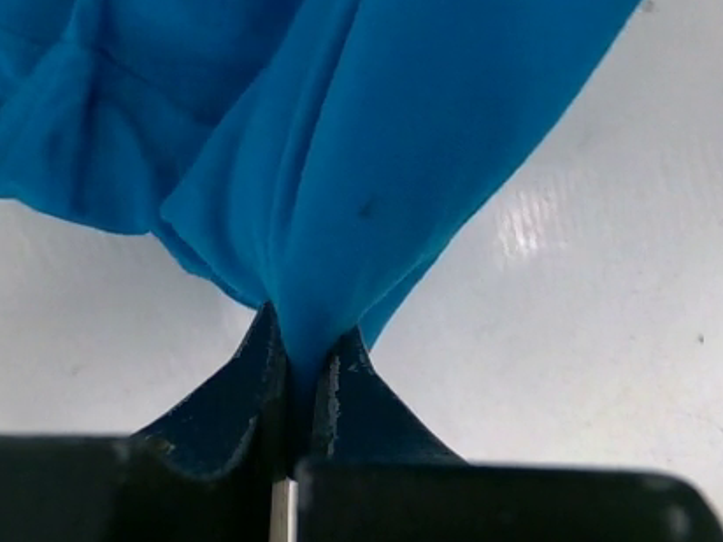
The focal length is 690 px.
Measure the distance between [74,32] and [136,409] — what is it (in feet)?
0.39

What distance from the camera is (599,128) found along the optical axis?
21.9cm

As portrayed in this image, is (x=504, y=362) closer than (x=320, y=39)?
No

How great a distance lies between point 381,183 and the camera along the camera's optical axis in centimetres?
12.8

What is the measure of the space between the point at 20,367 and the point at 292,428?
16.1cm

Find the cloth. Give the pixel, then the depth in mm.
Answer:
(348, 79), 132 mm

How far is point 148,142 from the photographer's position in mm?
199

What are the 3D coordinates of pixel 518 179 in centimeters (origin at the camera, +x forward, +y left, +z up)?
(22.0, -5.0, 2.9)

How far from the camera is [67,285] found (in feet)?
0.69

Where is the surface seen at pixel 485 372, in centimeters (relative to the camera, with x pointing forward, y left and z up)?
(23.8, -4.2, -3.5)

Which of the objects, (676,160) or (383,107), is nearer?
(383,107)

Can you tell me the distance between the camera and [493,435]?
0.804ft

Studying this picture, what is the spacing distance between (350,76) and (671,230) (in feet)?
0.48

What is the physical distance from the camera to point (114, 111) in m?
0.20

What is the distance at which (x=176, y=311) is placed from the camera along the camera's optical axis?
218 mm

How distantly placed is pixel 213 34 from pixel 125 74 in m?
0.03

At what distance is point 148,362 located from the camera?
0.726 feet
